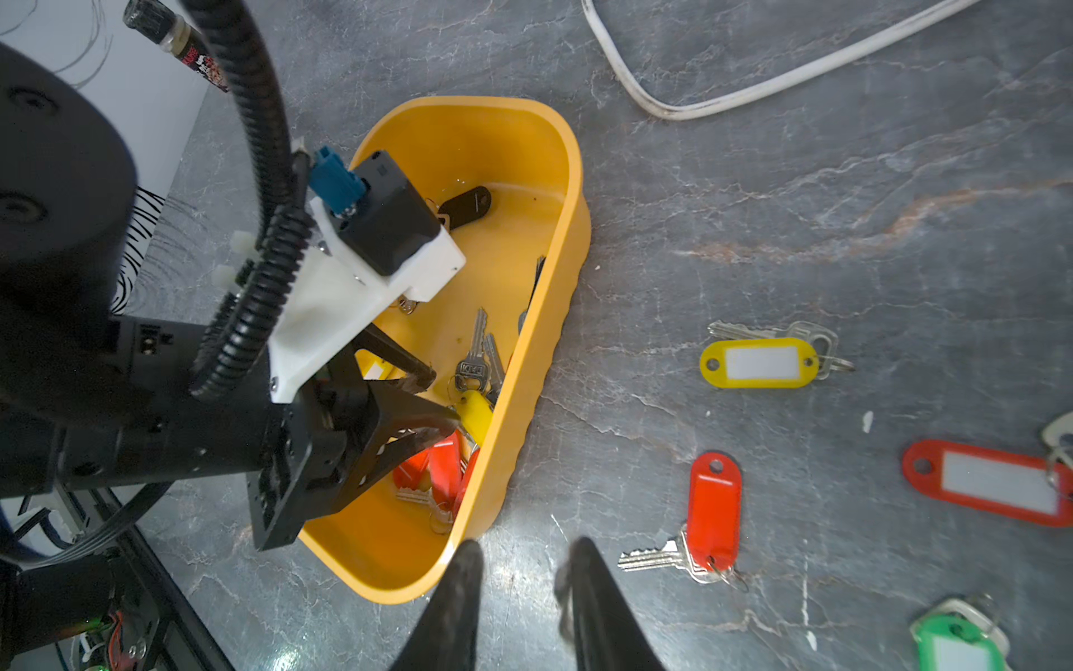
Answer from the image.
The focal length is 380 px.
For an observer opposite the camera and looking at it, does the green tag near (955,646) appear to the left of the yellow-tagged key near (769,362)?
yes
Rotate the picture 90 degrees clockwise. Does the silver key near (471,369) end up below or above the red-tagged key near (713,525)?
above
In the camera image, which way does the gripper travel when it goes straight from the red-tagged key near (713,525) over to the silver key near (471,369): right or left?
left
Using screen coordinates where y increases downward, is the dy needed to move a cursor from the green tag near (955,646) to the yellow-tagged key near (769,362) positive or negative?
negative
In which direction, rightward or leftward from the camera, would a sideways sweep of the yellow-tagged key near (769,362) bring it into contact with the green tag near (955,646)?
rightward
